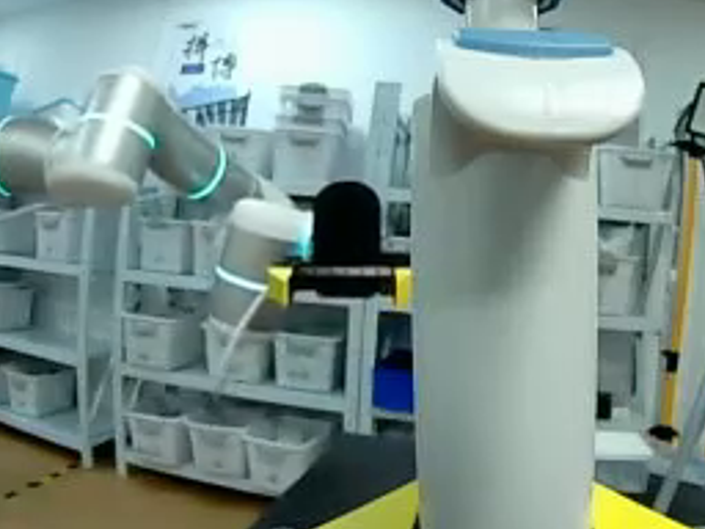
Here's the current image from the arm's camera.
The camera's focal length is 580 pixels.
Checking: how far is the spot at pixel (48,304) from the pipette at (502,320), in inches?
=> Close to 147 in.
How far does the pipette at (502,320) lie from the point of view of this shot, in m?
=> Looks like 0.07 m.
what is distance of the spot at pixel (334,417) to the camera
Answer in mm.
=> Somewhere near 2583 mm.
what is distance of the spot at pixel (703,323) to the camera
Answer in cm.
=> I'd estimate 234 cm.
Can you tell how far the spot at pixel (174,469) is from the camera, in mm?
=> I'd estimate 2445 mm.
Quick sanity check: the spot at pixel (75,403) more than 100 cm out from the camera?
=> Yes.
